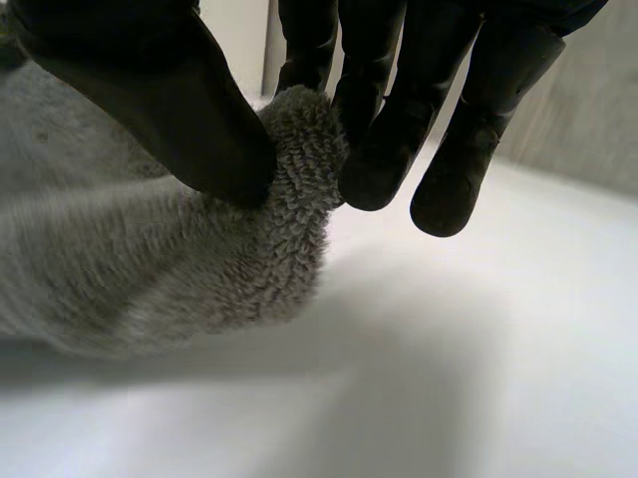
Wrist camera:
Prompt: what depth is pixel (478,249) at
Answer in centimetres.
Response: 32.3

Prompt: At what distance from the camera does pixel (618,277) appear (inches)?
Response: 12.0

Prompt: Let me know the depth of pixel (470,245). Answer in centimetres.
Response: 32.7

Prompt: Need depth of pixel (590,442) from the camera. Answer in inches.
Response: 6.5

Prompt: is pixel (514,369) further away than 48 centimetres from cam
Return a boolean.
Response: False

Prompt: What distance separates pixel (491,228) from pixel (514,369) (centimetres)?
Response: 19.5

